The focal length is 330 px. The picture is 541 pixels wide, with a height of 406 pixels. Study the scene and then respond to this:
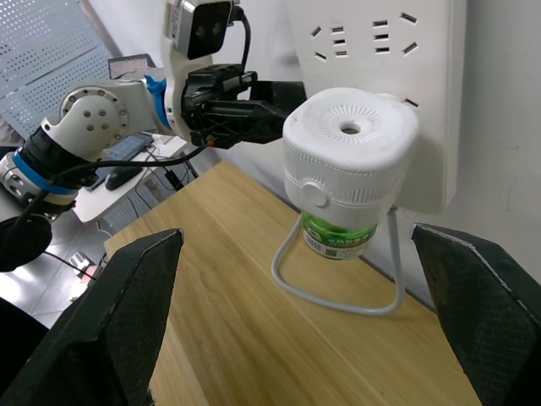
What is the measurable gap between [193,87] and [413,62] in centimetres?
16.0

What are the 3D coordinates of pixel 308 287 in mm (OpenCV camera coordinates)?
(42, 103, 394)

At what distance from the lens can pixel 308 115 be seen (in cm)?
15.7

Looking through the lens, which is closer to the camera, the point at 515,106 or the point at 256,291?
the point at 515,106

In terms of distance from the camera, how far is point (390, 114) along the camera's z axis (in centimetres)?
15.4

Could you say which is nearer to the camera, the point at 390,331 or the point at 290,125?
the point at 290,125

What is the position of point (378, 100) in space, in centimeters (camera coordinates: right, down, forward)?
(5.2, -5.0, 16.2)

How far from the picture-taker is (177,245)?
0.097 metres

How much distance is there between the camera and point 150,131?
292 mm

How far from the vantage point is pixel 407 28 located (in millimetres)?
147

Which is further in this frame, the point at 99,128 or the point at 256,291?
the point at 256,291

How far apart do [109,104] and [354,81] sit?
0.199 metres

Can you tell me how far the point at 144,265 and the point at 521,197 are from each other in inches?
8.88

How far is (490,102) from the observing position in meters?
0.175

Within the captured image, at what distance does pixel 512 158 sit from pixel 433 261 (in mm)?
141

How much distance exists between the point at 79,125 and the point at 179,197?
0.350m

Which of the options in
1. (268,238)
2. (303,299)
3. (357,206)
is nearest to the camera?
(357,206)

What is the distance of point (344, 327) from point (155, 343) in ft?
1.003

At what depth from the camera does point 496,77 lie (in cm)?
16.4

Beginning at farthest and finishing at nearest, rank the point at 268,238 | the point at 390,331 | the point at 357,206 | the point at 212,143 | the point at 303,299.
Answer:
the point at 268,238
the point at 303,299
the point at 390,331
the point at 212,143
the point at 357,206

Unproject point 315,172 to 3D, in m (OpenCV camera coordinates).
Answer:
(0.019, -0.013, 0.143)

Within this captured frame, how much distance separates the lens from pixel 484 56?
16.1cm

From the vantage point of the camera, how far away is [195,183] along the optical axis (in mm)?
630
